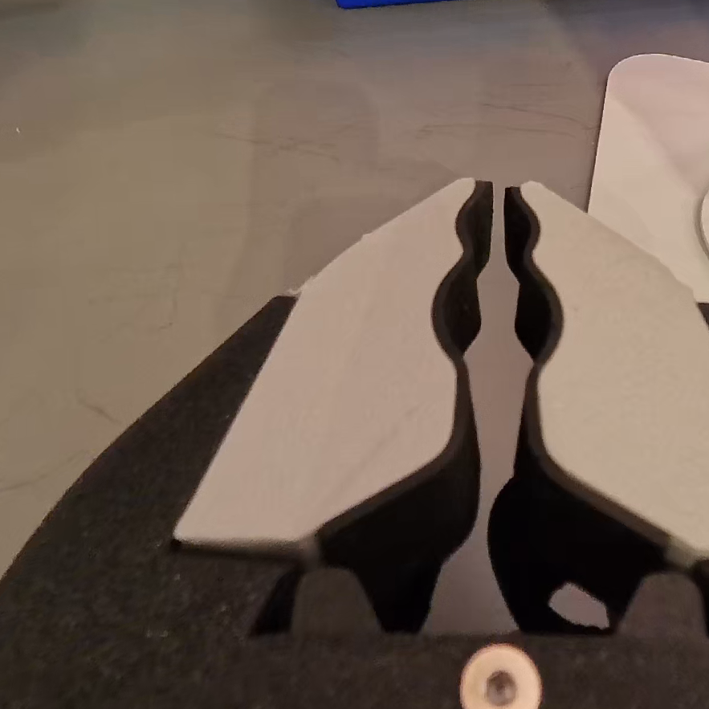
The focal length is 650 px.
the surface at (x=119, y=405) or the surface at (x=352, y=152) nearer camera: the surface at (x=119, y=405)
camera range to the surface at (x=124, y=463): 80 millimeters
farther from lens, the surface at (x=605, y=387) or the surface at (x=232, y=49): the surface at (x=232, y=49)
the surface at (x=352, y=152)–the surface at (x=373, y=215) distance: 36 millimeters
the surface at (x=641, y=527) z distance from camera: 64 millimeters
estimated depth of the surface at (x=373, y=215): 238 millimeters
